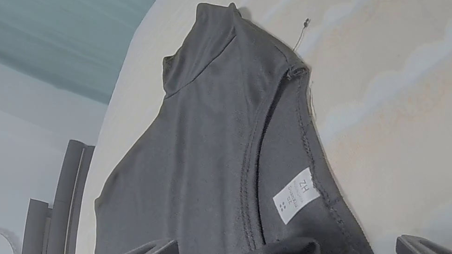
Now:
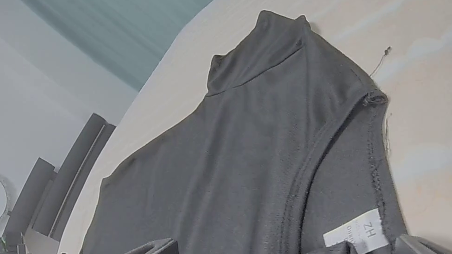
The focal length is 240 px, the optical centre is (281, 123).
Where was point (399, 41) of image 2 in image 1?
[315, 11]
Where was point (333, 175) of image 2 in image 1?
[273, 146]
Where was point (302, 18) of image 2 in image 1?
[232, 6]
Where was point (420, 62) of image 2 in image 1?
[334, 27]
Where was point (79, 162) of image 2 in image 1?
[70, 191]
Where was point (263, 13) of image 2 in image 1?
[200, 6]
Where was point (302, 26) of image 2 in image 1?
[232, 14]
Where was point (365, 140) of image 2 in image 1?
[294, 110]
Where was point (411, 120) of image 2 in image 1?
[329, 84]
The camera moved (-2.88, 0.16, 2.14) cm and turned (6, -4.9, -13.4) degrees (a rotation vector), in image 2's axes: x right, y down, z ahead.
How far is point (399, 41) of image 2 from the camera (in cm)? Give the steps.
Match in image 1: (315, 11)
Lens distortion: too large to triangulate
Estimated depth ≈ 17.1 cm
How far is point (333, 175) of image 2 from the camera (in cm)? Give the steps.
Match in image 1: (273, 146)
Lens distortion: small
With the camera's turn undone = (273, 146) rotated by (-6, 4.9, 13.4) degrees = (285, 171)
Shift in x = 285 - 333 = -48 px
Pixels from centre = 285 - 281 = 4 px
Depth = (focal length · move right - pixels from centre · move ahead) / shift = (240 · (-2.88) - 4 · 2.14) / (-48) = (-691.2 - 8.56) / (-48) = -699.76 / (-48) = 14.6 cm
